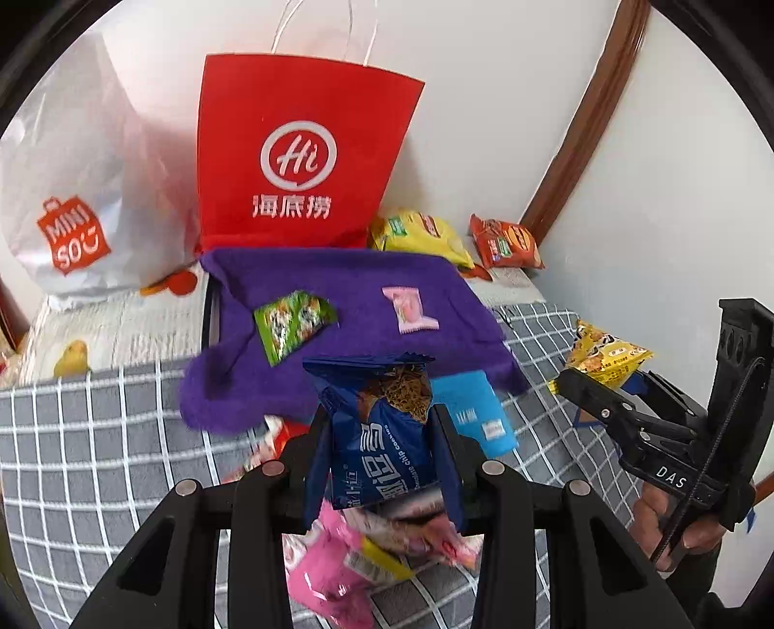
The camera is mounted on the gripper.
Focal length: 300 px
Measure the width of the green packet near [293, 324] from the image. Report lengths in centimetres.
5.3 cm wide.
Looking at this photo, is the red paper bag or the blue cookie packet near [382, 454] farther from where the picture was taken?
The red paper bag is the farther one.
Estimate the distance between the camera and the green packet near [293, 324]. Report lengths in centimetres.
28.4 cm.
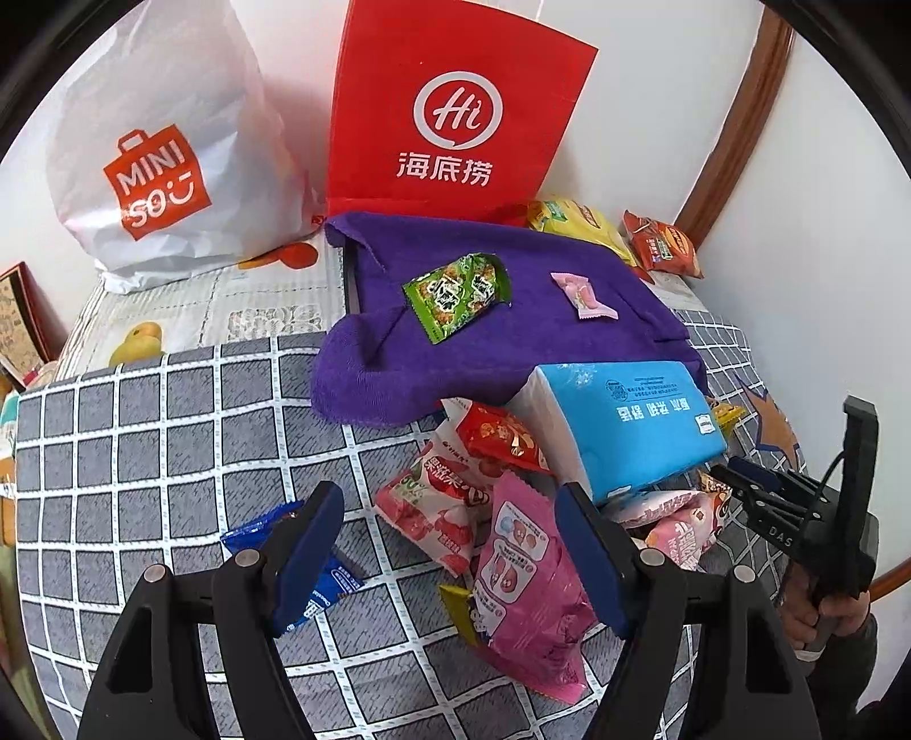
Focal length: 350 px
Looking at this photo, is the red paper bag or the pink candy farther from where the picture was taken?
The pink candy is the farther one.
Estimate the distance between the camera and the purple towel. Report lengths in centimetres.
28.5 cm.
